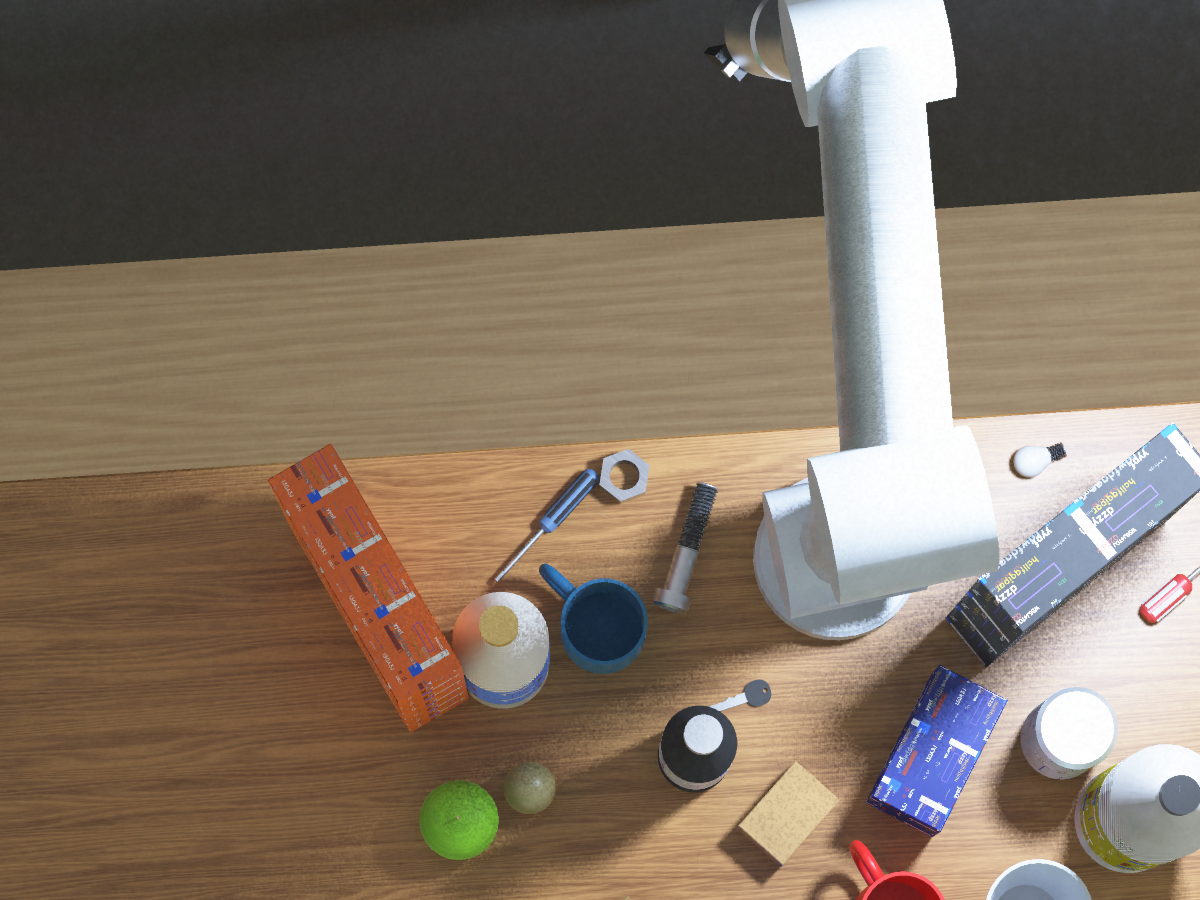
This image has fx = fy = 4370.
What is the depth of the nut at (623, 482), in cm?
365.5
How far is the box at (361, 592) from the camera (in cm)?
324.9
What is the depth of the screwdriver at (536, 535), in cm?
362.7
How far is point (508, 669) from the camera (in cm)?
339.0
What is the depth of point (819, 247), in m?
4.596
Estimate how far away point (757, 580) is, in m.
3.602
